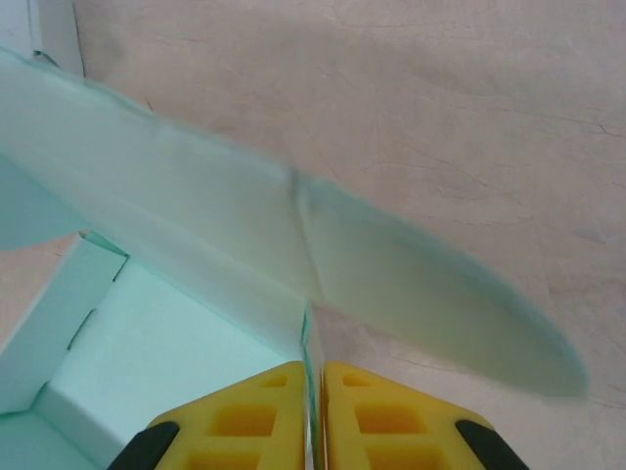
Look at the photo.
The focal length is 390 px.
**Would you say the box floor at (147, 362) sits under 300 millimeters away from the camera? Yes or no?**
yes

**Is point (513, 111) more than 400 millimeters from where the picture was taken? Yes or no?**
no

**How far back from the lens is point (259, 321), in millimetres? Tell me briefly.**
Roughly 218 millimeters from the viewpoint.

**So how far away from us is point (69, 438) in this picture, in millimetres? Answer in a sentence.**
I'd estimate 203 millimeters.

